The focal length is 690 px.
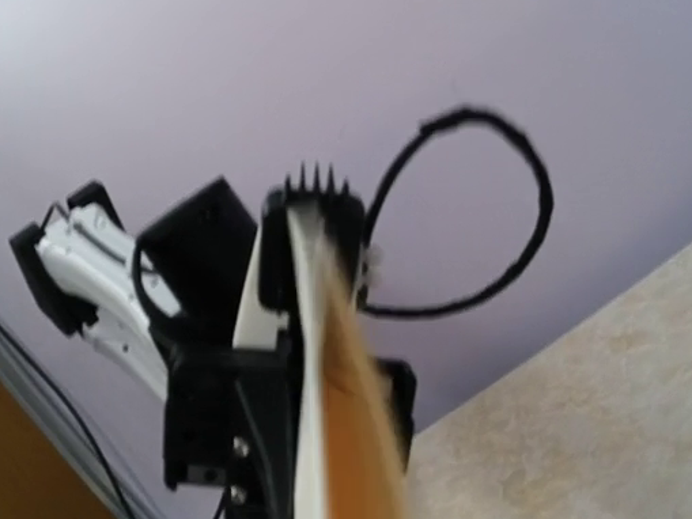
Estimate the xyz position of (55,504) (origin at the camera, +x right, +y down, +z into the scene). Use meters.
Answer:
(-0.683, 0.580, 1.516)

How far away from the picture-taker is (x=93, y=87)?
29.14 inches

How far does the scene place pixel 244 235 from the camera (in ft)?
1.121

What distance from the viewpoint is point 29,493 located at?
1503mm

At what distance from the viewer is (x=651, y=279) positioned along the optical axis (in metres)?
0.754

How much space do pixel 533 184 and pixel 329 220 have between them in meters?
0.602

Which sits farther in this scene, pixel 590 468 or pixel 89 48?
pixel 89 48

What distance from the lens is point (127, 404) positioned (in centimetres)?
81.6

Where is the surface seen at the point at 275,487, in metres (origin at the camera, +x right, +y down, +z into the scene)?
(-0.023, 0.074, 0.218)

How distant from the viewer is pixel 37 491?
1505 mm

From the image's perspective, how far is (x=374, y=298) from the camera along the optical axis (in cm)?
80.9

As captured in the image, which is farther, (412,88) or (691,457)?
(412,88)

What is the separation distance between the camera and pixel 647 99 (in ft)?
2.561

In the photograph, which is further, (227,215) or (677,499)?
(677,499)

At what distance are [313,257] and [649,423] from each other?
1.430ft

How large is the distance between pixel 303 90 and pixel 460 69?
17.8 centimetres

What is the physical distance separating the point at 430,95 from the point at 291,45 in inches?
6.49

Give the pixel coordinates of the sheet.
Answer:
[325,387]
